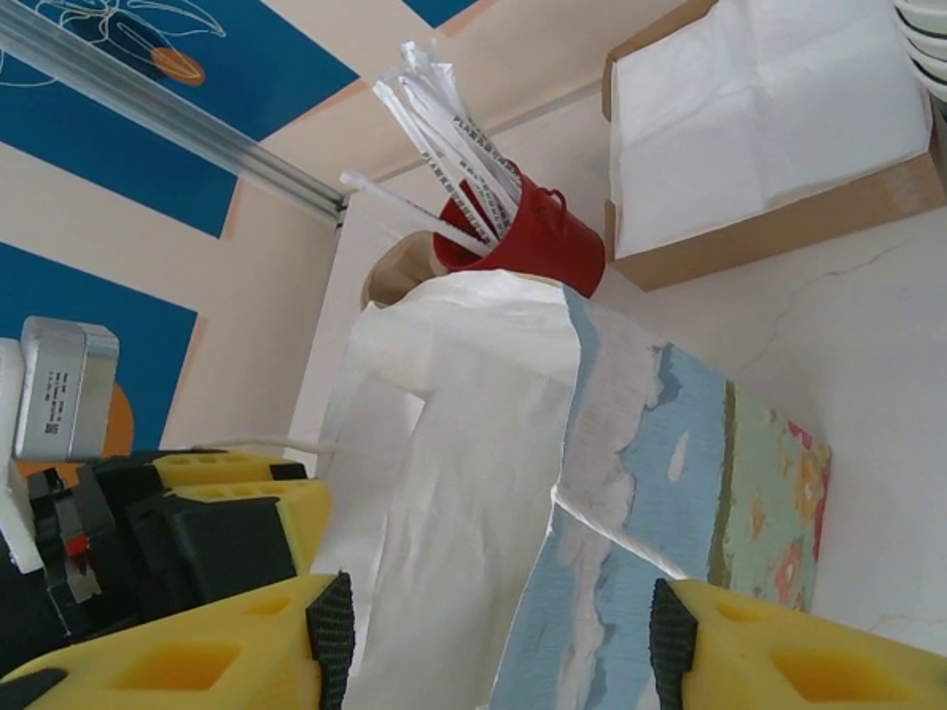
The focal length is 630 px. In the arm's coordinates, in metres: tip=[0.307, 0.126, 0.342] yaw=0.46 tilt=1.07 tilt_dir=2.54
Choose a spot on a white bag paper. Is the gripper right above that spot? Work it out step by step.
White bag paper: at (771, 102)
Spot straight below the gripper: (921, 641)
Offset right in the image ≈ -0.004 m
Offset up in the image ≈ 0.339 m
Image right, in the arm's axes = (cos(yaw), sin(yaw)) = (cos(0.46), sin(0.46)) = (0.896, 0.444)
Image up, in the arm's axes = (-sin(yaw), cos(yaw)) = (-0.444, 0.896)
Move = offset right × image right + offset up × image up = -0.004 × (0.896, 0.444) + 0.339 × (-0.444, 0.896) = (-0.154, 0.302) m
Target = tip + move = (0.307, 0.126) + (-0.154, 0.302) = (0.153, 0.428) m
Length of the move = √((-0.154)² + 0.302²) = 0.339 m
Lined up (within 0.02 m)? 0.339 ≥ 0.02, so no
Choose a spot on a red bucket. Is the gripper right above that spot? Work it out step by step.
Red bucket: at (548, 242)
Spot straight below the gripper: (921, 641)
Offset right in the image ≈ -0.177 m
Offset up in the image ≈ 0.291 m
Image right, in the arm's axes = (cos(yaw), sin(yaw)) = (cos(0.46), sin(0.46)) = (0.896, 0.444)
Image up, in the arm's axes = (-sin(yaw), cos(yaw)) = (-0.444, 0.896)
Move = offset right × image right + offset up × image up = -0.177 × (0.896, 0.444) + 0.291 × (-0.444, 0.896) = (-0.288, 0.182) m
Target = tip + move = (0.307, 0.126) + (-0.288, 0.182) = (0.019, 0.308) m
Length of the move = √((-0.288)² + 0.182²) = 0.341 m
Lined up (within 0.02 m)? 0.341 ≥ 0.02, so no
